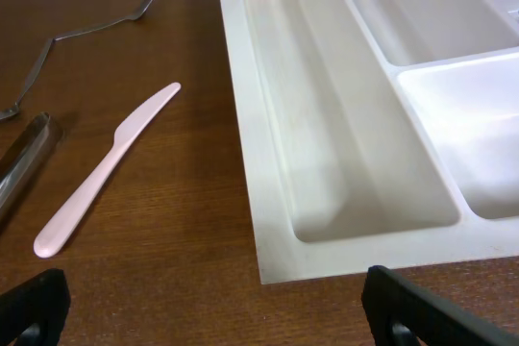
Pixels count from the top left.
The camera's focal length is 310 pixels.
[INFO] the pink knife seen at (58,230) lateral position vs fingertips: 4.4 inches to the left.
[INFO] the spoon seen at (7,113) distance (gripper tips): 11.8 inches.
[INFO] fingertip approach offset of the pink knife: 4.2 inches.
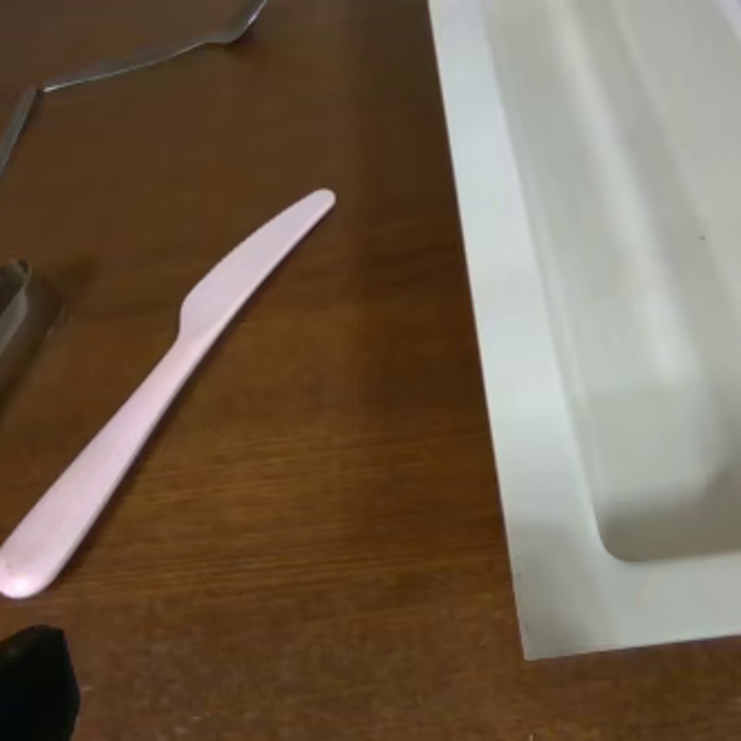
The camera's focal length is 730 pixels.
[INFO] the pink knife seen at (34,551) lateral position vs fingertips: 4.6 inches to the left.
[INFO] fingertip approach offset of the pink knife: 4.1 inches.
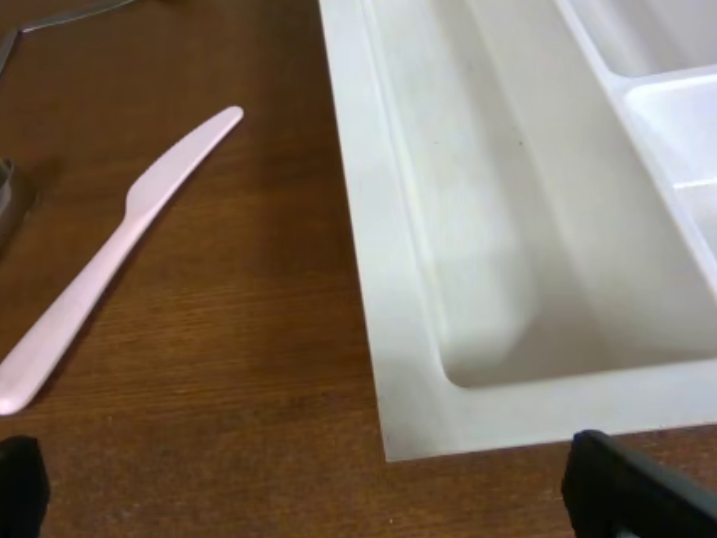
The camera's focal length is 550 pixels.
[INFO] the pink knife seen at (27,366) lateral position vs fingertips: 4.4 inches to the left.
[INFO] fingertip approach offset of the pink knife: 4.2 inches.
